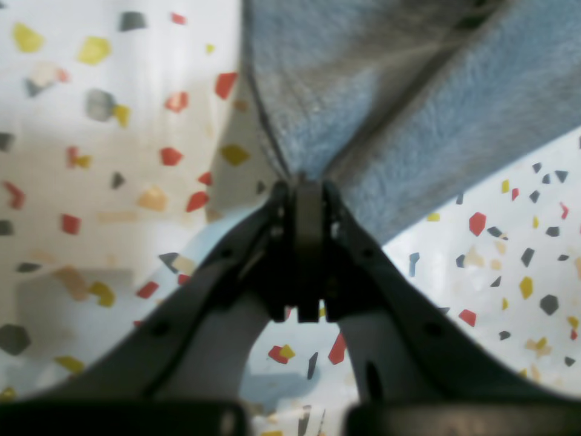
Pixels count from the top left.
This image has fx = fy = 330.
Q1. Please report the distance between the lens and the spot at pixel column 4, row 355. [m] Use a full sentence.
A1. The spot at pixel column 4, row 355 has a depth from the camera of 0.148m.

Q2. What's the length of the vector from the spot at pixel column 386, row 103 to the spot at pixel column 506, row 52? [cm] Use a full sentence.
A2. The estimated distance from the spot at pixel column 506, row 52 to the spot at pixel column 386, row 103 is 7.4cm.

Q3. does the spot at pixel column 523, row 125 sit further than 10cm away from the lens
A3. yep

